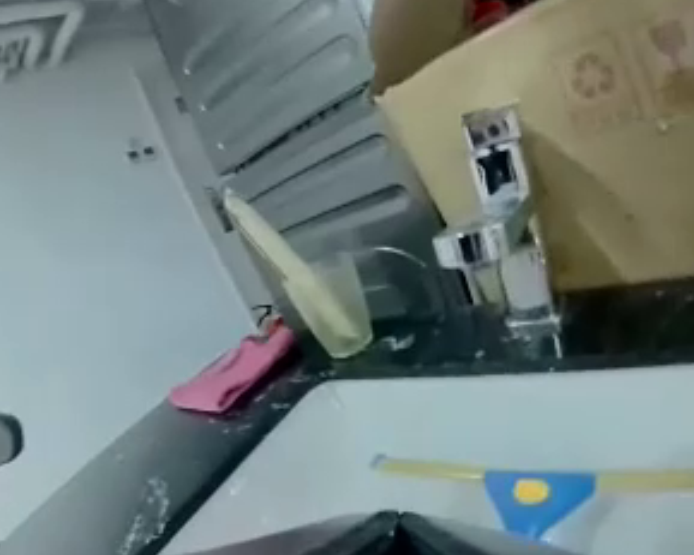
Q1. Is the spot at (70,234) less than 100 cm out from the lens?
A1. No.

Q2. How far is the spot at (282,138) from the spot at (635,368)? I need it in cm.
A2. Around 70.1 cm, point to point.

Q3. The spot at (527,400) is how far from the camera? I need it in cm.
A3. It's about 23.4 cm away.

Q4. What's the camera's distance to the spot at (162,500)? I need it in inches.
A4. 10.0 in.

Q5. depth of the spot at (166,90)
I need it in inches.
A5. It's roughly 93.7 in from the lens.

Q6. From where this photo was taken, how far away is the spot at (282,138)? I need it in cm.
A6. Close to 71.6 cm.

